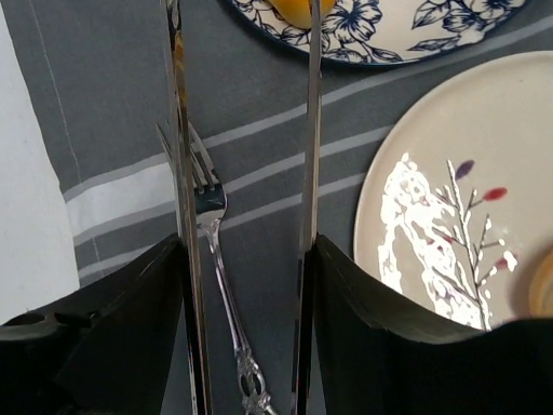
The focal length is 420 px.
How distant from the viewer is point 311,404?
9.41 inches

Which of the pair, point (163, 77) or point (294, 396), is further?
point (163, 77)

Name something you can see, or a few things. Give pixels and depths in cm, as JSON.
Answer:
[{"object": "fork", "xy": [226, 292], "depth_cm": 24.8}]

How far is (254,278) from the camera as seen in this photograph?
24.7 centimetres

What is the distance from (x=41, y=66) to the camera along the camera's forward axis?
27.7cm

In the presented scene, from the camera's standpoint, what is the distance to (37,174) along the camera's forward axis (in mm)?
276

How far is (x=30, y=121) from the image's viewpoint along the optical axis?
0.916 feet

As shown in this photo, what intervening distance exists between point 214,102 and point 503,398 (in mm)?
242

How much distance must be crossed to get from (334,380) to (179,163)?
18.2cm

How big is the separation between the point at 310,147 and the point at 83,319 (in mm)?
186

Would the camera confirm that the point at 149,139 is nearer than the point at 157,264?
No

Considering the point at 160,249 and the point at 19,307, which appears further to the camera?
the point at 19,307

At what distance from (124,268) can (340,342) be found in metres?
0.056

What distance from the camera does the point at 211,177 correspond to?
25.4 cm

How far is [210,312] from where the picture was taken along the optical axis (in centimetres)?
25.0

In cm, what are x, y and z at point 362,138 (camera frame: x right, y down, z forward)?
(4.9, -3.9, 24.3)

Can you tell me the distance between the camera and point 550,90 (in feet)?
0.751

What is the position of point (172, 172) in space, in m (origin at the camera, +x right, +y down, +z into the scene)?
(-0.064, -0.022, 0.257)
